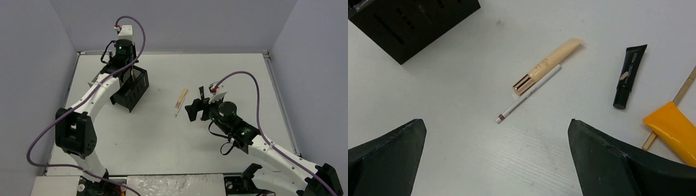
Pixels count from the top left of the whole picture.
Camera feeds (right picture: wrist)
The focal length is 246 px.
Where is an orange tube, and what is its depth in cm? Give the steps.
Position in the image: (673, 130)
Opposite edges: (667, 145), (690, 121)
Size in the image = √((690 - 667)² + (145 - 121)²) = 33 px
Real size ≈ 3.6 cm
Distance = focal length · real size / size in the image = 246 · 3.6 / 33 = 26.8 cm
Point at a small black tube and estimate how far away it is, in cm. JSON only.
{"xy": [629, 75], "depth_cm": 31.6}
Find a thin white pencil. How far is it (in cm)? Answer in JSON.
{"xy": [528, 94], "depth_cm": 35.7}
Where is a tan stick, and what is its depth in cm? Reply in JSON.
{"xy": [679, 96], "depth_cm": 30.3}
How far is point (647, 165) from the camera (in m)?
0.076
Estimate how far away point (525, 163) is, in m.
0.319
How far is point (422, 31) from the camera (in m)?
0.430
